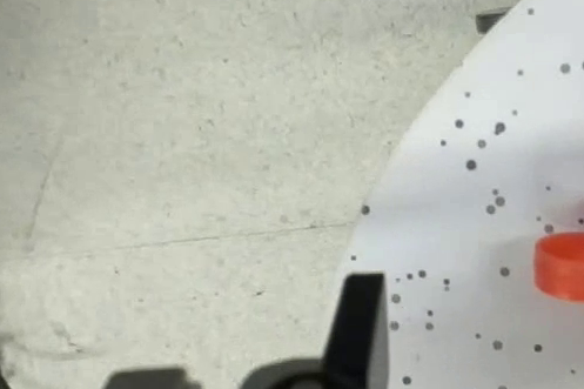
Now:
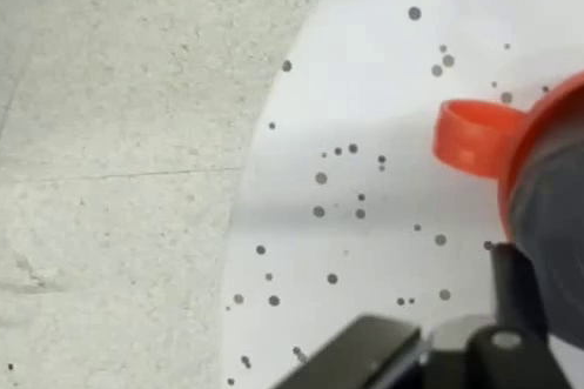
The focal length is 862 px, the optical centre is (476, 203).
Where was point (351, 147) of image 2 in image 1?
[421, 273]
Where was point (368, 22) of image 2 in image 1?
[432, 173]
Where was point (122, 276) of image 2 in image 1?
[157, 340]
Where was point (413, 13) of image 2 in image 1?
[469, 165]
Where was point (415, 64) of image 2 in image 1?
[472, 205]
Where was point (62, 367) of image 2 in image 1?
out of view
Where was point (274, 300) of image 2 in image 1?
out of view
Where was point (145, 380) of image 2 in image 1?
out of view
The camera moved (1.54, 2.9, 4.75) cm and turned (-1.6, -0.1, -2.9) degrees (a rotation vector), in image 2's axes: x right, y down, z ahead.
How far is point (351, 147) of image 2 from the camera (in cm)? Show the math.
Match in image 1: (421, 273)
Lens distortion: small
Without the rotation = (421, 273) rotated by (1.6, 0.1, 2.9) degrees = (420, 246)
Parallax in y = 246 − 147 = 99 px
Pixels from centre = 246 − 203 = 43 px
Depth = (focal length × move down − pixels from centre × move ahead) / parallax = (862 × 2.9 − 43 × 4.75) / 99 = (2499.8 − 204.25) / 99 = 2295.55 / 99 = 23.2 cm
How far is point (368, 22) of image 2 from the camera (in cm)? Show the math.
Match in image 1: (432, 173)
Lens distortion: small
Without the rotation = (432, 173) rotated by (1.6, 0.1, 2.9) degrees = (436, 147)
Parallax in y = 147 − 22 = 125 px
Pixels from centre = 147 − 203 = -56 px
Depth = (focal length × move down − pixels from centre × move ahead) / parallax = (862 × 2.9 − (-56) × 4.75) / 125 = (2499.8 − (-266)) / 125 = 2765.8 / 125 = 22.1 cm
